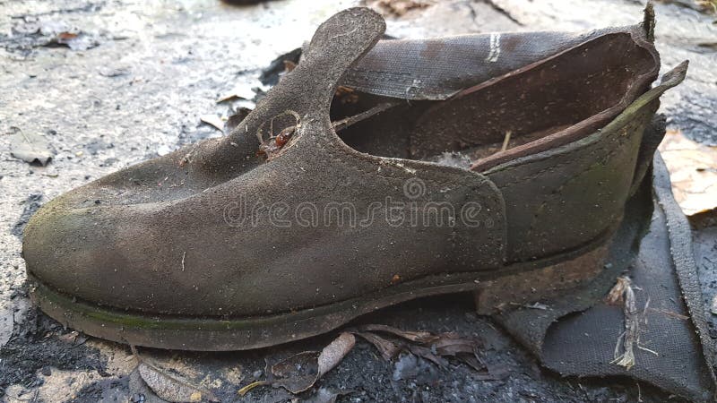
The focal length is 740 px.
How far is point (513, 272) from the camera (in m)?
0.333
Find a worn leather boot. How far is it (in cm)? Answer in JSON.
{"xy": [364, 187], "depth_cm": 30.8}
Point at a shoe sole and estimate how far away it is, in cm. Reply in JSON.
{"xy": [323, 313], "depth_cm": 31.5}
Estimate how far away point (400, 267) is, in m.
0.318
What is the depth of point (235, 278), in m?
0.303
